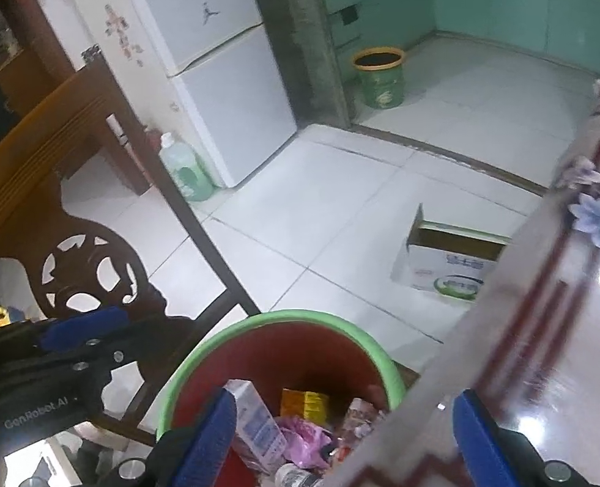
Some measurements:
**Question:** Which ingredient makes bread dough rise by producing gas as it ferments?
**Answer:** Yeast

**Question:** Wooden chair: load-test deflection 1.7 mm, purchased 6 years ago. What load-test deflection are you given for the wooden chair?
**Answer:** 1.7 mm

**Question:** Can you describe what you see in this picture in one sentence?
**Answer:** A green-rimmed bin holding packages and wrappers stands between a carved wooden chair and a shiny table, with an open box, a white fridge and a green bucket on the tiled floor beyond.

**Question:** Roughly how far is the point at (553, 36) from the point at (258, 428) in the actual scene?
**Answer:** 2.615 meters

**Question:** Let me know the depth of the point at (416, 450).
**Answer:** 0.198 meters

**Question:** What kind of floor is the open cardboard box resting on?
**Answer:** White tiled floor

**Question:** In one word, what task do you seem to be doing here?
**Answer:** Cleaning

